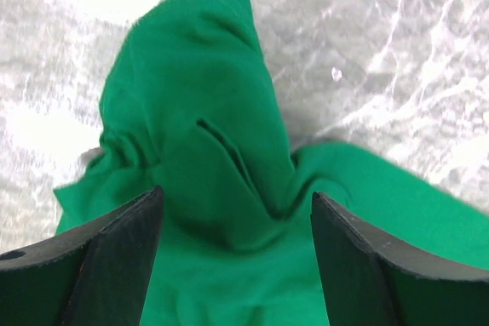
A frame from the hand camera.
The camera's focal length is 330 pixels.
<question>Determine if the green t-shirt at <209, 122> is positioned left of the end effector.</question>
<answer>Yep.</answer>
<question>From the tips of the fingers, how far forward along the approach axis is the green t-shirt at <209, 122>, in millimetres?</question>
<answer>31 mm ahead.</answer>
